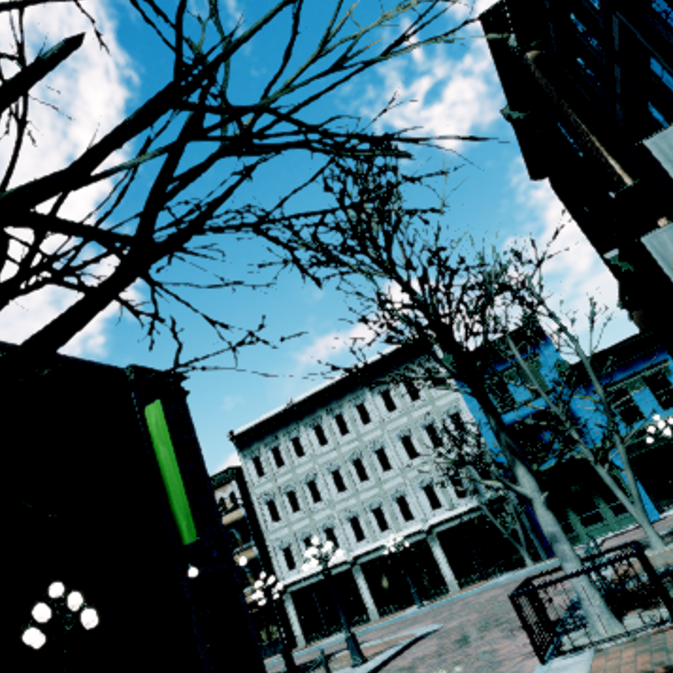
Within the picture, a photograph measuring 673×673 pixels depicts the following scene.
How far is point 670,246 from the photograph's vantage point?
597 inches

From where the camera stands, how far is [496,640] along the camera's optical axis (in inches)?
582

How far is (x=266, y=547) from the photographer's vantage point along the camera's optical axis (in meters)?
41.6

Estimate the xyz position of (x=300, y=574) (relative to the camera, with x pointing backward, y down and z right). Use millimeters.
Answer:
(-37588, 14418, -2490)

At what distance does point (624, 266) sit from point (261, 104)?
2125cm

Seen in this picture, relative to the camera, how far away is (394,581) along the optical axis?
36063mm

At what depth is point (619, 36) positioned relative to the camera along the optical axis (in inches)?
478

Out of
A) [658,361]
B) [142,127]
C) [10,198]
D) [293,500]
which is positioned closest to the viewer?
[10,198]

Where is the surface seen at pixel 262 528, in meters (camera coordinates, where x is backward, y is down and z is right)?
(-39.32, 12.34, -5.04)

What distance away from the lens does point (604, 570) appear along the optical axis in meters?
18.6

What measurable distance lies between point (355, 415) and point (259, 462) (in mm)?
7554

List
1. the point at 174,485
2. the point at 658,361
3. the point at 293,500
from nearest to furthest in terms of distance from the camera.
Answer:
the point at 174,485
the point at 658,361
the point at 293,500

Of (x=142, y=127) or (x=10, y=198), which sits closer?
(x=10, y=198)

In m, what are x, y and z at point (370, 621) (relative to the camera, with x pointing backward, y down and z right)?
(-35.72, 16.14, 1.62)

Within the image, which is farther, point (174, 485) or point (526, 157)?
point (526, 157)

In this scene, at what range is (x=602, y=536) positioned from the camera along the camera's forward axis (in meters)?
31.6

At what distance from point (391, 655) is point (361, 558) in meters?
19.1

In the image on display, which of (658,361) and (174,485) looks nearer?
(174,485)

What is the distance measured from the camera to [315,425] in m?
39.4

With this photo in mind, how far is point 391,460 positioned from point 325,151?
3581 centimetres

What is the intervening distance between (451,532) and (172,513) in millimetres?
19297

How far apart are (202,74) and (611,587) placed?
1645 cm

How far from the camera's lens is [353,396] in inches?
1520
